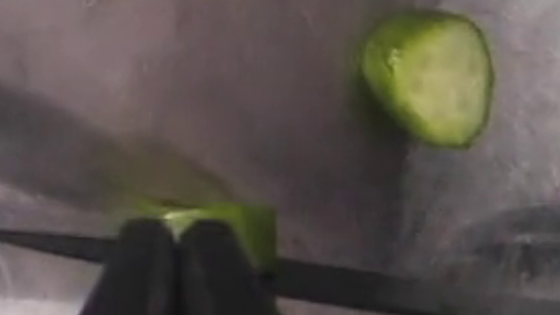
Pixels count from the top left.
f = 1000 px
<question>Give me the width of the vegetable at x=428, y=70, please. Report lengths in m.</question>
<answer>0.022 meters</answer>
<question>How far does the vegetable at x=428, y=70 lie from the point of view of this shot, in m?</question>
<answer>0.172 meters</answer>
